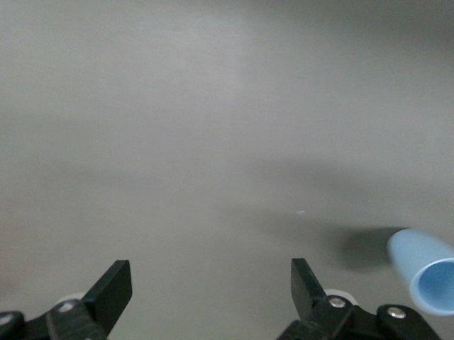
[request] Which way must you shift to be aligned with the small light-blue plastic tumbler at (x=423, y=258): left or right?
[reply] Right
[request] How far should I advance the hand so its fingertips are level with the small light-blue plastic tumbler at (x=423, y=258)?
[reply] 172 millimeters
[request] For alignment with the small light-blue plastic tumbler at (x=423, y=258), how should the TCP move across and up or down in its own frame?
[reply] Right 253 millimeters / down 61 millimeters
